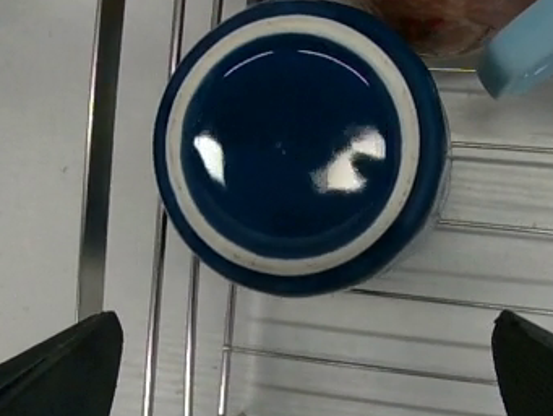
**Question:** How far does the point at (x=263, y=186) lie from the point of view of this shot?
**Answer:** The point at (x=263, y=186) sits 174 millimetres from the camera.

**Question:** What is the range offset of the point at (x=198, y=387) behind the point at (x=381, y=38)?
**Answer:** Subtracting the depth of the point at (x=381, y=38) from that of the point at (x=198, y=387) gives 127 millimetres.

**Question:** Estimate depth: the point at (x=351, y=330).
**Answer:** The point at (x=351, y=330) lies at roughly 278 millimetres from the camera.

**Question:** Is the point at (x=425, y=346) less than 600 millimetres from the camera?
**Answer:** yes

